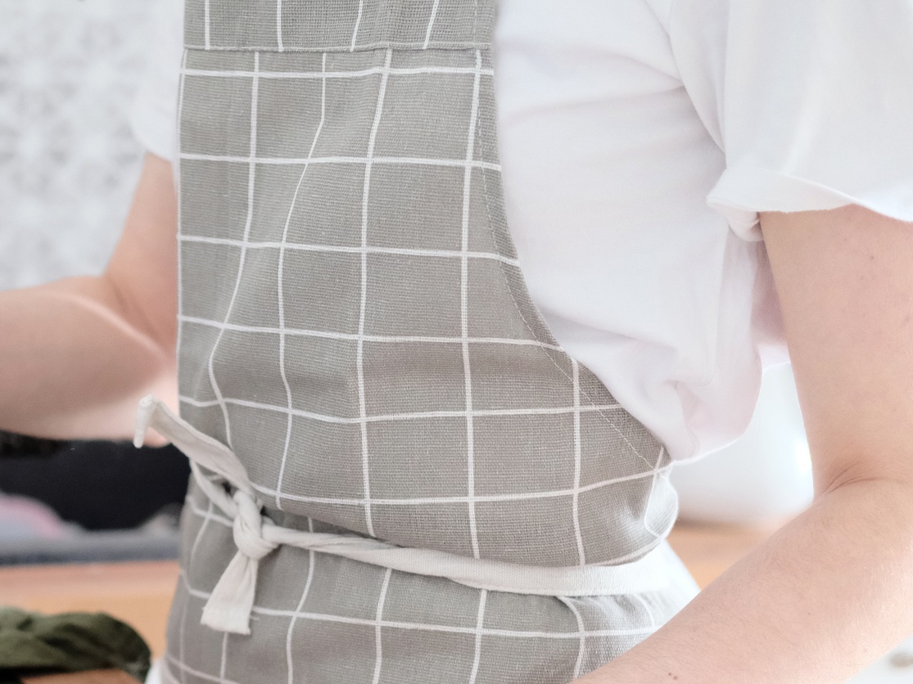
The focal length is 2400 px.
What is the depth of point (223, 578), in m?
1.25
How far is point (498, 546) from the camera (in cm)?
116.1
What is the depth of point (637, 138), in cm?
109.3
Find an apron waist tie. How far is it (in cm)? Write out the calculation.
Pixel: (359, 547)
Endpoints: (133, 439), (664, 587)
Apparent size = √((664 - 133)² + (587 - 439)²) = 551 px
Real size ≈ 28.2 cm
Distance from the camera = focal length × real size / apparent size = 2400 × 28.2 / 551 = 122.8 cm
